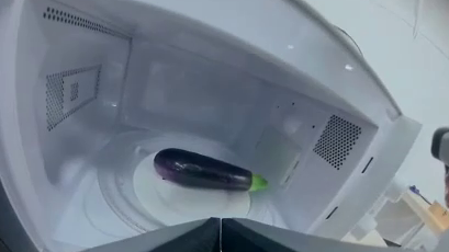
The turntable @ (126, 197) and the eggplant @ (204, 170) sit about 9.7 cm from each other.
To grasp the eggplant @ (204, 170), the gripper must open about 4.1 cm.
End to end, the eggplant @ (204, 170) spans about 14.8 cm.
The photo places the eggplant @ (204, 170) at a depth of 20.0 cm.
